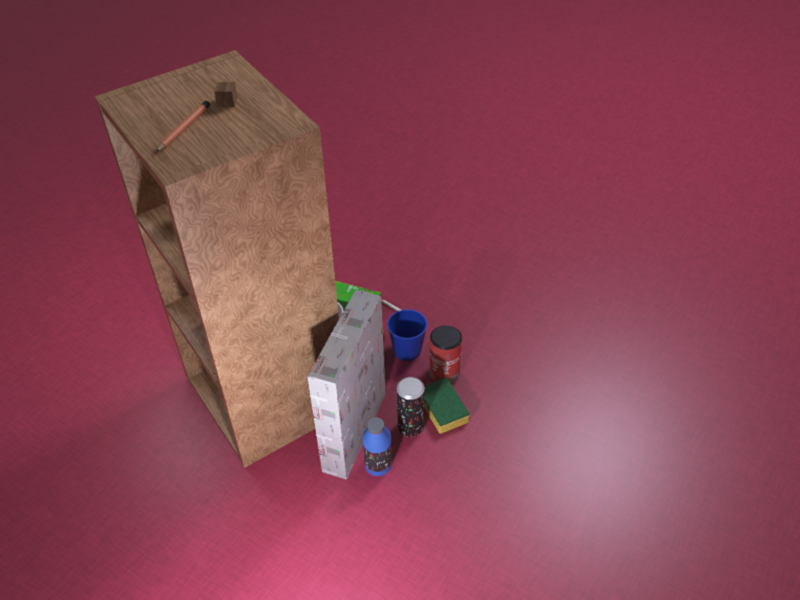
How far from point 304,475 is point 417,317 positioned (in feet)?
1.37

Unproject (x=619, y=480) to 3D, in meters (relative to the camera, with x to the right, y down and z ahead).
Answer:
(0.421, 0.346, 1.540)

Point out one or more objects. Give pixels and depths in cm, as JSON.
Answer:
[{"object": "cube", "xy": [225, 94], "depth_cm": 118.9}, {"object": "cup", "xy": [407, 328], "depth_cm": 176.8}]

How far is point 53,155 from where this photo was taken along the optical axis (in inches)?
90.41

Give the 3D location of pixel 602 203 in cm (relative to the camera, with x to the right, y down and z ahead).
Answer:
(53.3, -25.4, 211.6)

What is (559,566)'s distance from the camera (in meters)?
1.42

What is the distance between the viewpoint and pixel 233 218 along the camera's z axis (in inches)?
46.23

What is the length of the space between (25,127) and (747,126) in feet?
7.00

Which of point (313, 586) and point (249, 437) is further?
point (249, 437)

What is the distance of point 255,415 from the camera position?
1.49m

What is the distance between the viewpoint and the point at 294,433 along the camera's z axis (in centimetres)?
160.0

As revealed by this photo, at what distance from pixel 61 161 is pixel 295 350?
1233 millimetres

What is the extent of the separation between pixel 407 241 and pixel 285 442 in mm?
652

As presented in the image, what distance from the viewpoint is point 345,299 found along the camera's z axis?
6.012 feet

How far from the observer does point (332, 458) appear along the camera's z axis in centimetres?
151.1

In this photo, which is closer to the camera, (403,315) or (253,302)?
(253,302)

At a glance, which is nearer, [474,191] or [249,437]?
[249,437]

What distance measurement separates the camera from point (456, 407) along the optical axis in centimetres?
162.6
